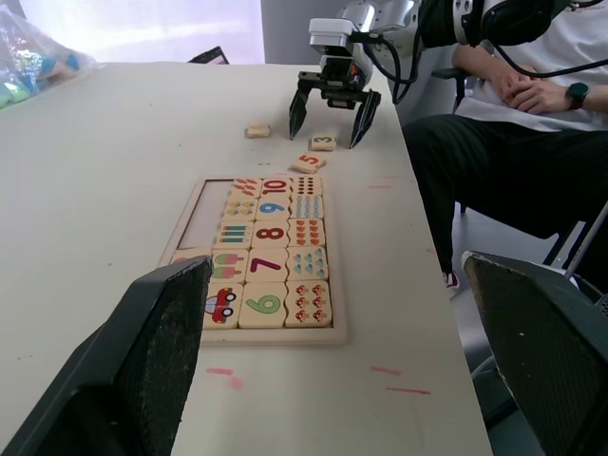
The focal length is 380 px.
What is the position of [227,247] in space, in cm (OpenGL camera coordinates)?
(-5.7, -1.5, -27.9)

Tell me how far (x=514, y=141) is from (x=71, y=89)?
91.4cm

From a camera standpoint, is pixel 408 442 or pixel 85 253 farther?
pixel 85 253

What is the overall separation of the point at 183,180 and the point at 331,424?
272mm

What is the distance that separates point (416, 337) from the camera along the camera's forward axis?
0.218 m

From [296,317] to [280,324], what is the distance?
1.1 cm

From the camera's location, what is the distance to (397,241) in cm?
29.3

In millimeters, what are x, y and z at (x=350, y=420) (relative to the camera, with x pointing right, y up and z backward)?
(22, -93, -179)

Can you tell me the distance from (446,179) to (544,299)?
0.872 meters

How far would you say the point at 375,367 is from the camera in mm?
203

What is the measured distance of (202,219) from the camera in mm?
314

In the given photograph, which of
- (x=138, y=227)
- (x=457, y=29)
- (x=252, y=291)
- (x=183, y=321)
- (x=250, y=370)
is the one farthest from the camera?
(x=457, y=29)

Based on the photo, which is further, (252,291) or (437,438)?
(252,291)

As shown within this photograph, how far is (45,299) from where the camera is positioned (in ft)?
0.787

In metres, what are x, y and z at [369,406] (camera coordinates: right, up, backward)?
(0.032, -0.089, -0.185)

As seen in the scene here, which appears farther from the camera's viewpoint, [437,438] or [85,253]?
[85,253]

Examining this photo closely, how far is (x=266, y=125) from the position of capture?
479mm

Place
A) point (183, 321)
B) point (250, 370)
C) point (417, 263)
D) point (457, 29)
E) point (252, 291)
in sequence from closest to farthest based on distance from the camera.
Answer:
point (183, 321) → point (250, 370) → point (252, 291) → point (417, 263) → point (457, 29)

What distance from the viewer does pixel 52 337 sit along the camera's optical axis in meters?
0.216

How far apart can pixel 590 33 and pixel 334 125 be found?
837mm

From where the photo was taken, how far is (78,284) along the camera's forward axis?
9.91 inches

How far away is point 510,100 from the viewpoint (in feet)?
3.140
